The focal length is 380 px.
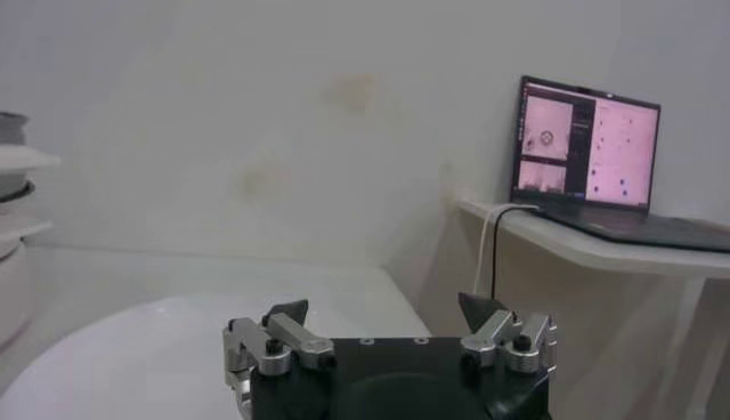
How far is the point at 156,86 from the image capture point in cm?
61.8

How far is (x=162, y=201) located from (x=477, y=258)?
633 millimetres

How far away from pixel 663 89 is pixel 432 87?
567 mm

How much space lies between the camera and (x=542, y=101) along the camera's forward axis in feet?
2.547

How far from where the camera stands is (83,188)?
62.0 cm

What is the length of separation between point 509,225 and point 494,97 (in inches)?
12.29

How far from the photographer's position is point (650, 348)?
0.990 metres

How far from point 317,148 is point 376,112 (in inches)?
5.19

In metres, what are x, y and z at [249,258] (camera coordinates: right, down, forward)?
(-0.221, 0.077, 0.700)

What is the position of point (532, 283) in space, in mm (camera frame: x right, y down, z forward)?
(382, 155, 870)

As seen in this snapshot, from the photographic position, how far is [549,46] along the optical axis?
77.0 centimetres

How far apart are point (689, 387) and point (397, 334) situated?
0.866 m

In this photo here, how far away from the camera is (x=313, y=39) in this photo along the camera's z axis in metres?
0.660

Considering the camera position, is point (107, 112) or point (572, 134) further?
point (572, 134)

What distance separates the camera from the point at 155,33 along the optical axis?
60.5 centimetres

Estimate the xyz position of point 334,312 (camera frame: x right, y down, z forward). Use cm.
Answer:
(-4.8, 13.8, 54.8)

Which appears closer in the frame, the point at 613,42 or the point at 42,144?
the point at 42,144

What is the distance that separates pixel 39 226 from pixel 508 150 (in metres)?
0.762

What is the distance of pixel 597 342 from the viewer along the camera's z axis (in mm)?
945

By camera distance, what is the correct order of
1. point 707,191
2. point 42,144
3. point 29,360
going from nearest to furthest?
point 29,360 → point 42,144 → point 707,191

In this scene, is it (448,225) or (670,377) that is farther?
(670,377)

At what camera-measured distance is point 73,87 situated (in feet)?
1.955

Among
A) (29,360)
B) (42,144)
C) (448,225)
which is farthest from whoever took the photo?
(448,225)
